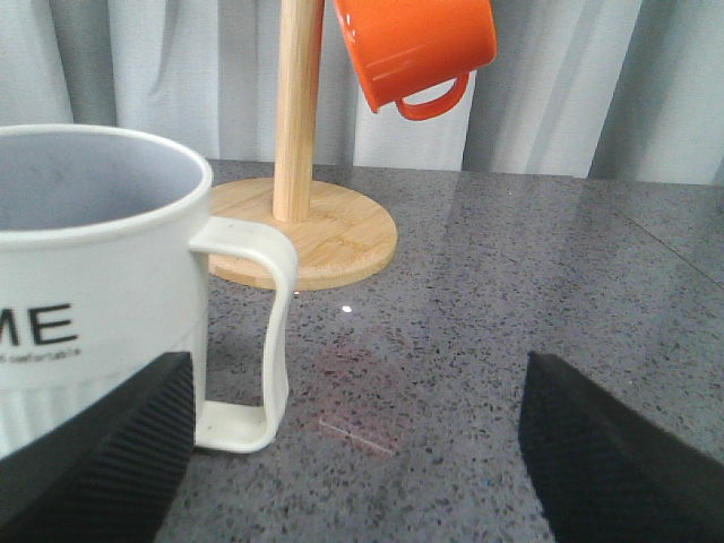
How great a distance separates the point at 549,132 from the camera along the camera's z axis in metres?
0.488

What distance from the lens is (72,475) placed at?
0.071 meters

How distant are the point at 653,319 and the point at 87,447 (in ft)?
0.994

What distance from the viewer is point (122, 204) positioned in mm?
192

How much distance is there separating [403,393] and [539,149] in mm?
336

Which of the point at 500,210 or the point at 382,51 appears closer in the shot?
the point at 382,51

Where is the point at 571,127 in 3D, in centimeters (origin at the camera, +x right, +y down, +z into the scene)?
(18.6, -11.4, 48.8)

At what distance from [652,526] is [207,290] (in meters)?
0.135

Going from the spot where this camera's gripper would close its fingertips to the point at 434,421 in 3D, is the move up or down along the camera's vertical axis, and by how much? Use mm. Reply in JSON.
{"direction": "down", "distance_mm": 32}

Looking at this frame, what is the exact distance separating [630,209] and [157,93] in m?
0.378

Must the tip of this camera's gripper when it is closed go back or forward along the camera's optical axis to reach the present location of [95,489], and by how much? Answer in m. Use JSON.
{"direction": "back", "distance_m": 0.043}

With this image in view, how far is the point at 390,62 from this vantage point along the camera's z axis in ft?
0.875

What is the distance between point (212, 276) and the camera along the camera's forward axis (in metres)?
0.292

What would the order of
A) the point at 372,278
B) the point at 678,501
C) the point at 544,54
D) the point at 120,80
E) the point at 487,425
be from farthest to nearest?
the point at 544,54 > the point at 120,80 > the point at 372,278 > the point at 487,425 > the point at 678,501

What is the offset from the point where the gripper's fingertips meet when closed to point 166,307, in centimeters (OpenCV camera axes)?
(-5.4, -1.9, 3.2)

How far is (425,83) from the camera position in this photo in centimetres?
28.3

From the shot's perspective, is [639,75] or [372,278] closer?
[372,278]

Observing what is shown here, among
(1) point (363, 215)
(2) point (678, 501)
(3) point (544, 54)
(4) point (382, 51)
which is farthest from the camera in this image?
(3) point (544, 54)

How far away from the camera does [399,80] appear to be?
0.904 feet

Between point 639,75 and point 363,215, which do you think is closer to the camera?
point 363,215

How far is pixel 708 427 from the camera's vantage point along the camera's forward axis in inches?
9.24

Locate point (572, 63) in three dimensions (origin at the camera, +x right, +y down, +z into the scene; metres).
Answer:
(0.174, -0.158, 0.456)

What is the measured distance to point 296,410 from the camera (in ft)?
0.708

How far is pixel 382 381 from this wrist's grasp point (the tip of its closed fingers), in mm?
121

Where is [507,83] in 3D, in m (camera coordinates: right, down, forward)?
(0.125, -0.147, 0.469)

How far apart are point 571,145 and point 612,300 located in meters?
0.223
